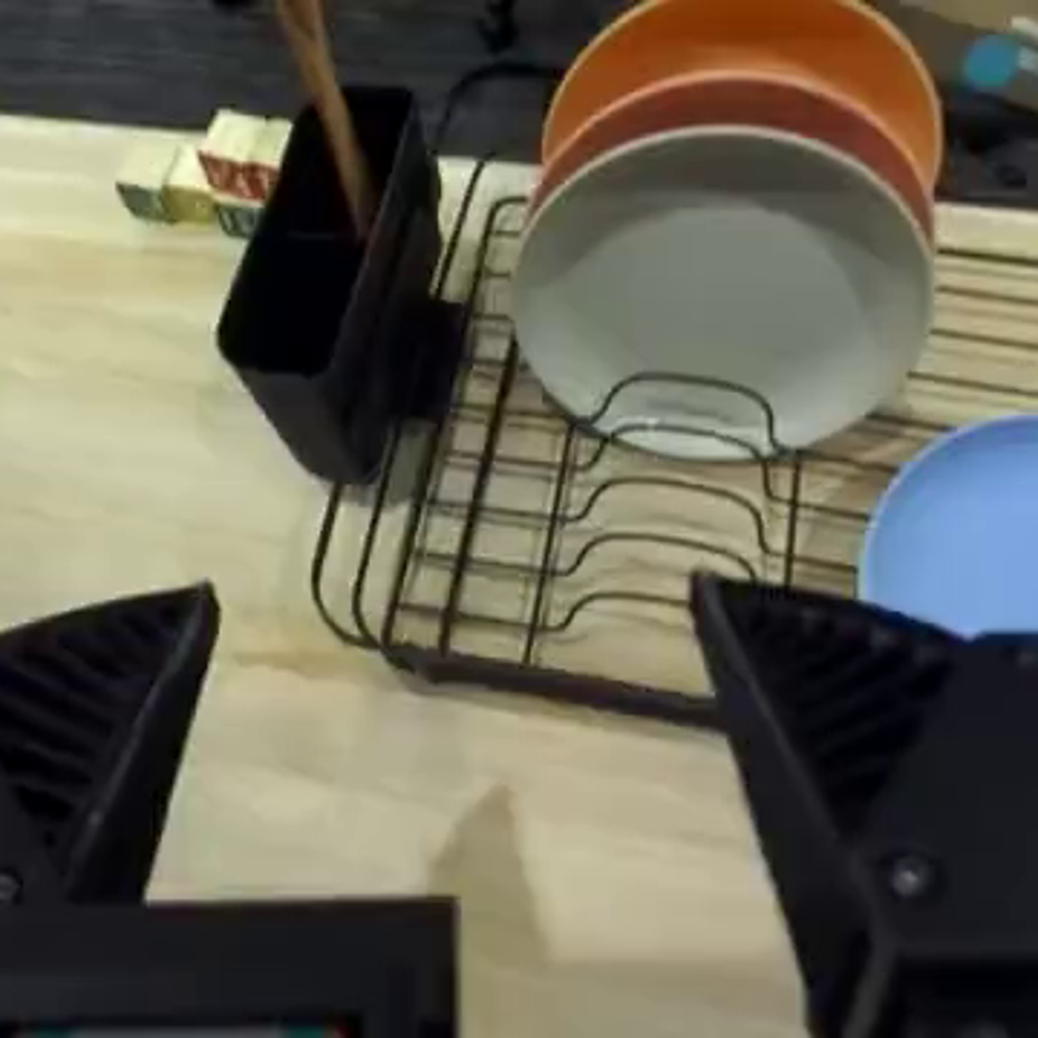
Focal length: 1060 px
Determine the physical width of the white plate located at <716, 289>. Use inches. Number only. 6.8
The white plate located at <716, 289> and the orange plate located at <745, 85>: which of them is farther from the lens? white plate
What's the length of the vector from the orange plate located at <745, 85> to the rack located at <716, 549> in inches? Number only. 8.2
